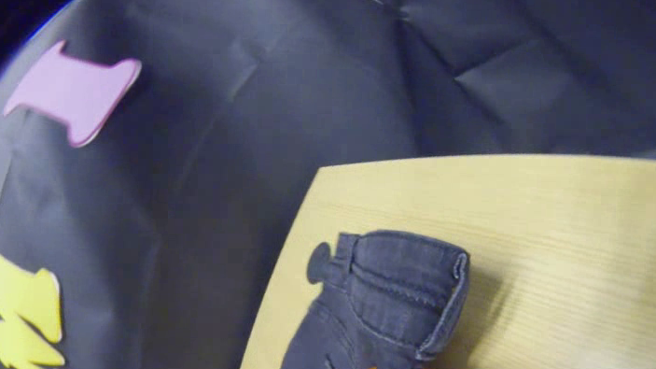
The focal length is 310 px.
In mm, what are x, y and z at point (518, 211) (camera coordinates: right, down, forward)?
(108, 13, 146)

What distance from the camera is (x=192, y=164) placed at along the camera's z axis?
18.26 inches

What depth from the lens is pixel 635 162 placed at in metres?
0.092

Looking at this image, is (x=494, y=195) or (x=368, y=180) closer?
(x=494, y=195)

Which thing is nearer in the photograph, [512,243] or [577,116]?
[512,243]

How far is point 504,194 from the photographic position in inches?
6.38

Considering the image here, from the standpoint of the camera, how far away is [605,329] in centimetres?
6.9

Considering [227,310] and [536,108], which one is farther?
[536,108]

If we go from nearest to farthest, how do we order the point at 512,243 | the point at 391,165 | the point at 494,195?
the point at 512,243 < the point at 494,195 < the point at 391,165

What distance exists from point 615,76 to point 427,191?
2.252 feet

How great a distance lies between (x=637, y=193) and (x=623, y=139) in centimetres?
79.6

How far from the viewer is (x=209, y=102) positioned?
48.1cm

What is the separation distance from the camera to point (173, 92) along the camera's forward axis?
445mm

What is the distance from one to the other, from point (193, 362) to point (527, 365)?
1.813 ft

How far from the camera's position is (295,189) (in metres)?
0.548

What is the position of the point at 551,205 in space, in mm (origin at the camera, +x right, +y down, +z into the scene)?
(118, 7, 129)

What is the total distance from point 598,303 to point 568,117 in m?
0.768

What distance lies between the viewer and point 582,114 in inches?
22.06

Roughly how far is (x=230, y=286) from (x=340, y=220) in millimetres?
277

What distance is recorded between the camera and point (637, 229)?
3.10 inches

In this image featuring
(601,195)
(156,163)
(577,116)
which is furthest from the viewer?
(577,116)

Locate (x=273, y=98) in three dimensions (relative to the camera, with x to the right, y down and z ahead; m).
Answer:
(-0.103, -0.180, 0.526)

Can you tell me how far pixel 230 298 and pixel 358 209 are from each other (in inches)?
12.86
